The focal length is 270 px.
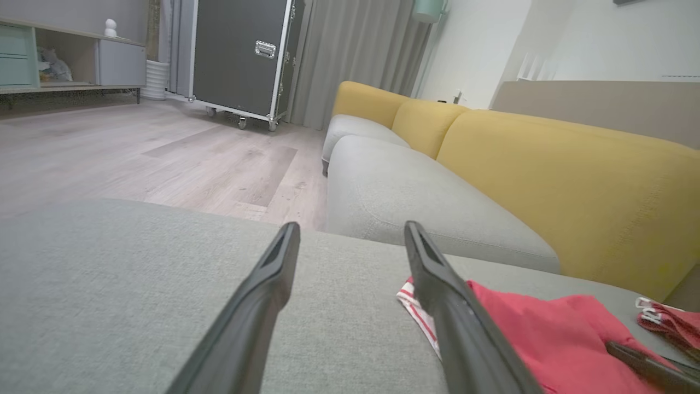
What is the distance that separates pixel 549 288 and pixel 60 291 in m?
0.56

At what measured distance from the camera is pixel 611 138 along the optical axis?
685 mm

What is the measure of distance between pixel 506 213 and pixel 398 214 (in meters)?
0.43

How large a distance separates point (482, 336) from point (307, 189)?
4.793 ft

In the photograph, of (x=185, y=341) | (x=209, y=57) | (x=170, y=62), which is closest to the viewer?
(x=185, y=341)

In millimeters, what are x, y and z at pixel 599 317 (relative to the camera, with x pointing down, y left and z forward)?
(106, -244, 249)

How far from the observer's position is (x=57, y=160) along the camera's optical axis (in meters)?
1.05

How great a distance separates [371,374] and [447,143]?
4.999 feet

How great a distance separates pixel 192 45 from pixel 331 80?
1550mm

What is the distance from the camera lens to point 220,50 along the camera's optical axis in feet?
6.81

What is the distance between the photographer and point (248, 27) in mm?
2028

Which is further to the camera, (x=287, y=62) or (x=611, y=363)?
(x=287, y=62)

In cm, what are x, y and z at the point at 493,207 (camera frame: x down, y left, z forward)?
(-0.6, -44.8, 82.6)

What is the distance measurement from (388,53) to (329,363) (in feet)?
11.71

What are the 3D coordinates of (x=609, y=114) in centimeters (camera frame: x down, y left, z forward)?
(-35.3, -97.3, 95.4)

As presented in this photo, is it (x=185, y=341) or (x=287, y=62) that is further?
(x=287, y=62)

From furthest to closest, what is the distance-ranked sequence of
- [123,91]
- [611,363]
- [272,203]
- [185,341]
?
1. [123,91]
2. [272,203]
3. [611,363]
4. [185,341]

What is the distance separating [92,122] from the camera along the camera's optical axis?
5.023 feet

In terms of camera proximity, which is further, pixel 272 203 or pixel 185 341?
pixel 272 203

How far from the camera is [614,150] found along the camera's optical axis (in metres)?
0.65

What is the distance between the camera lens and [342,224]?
65.8cm

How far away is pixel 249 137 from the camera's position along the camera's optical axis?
2.18m

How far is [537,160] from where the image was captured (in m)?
0.87
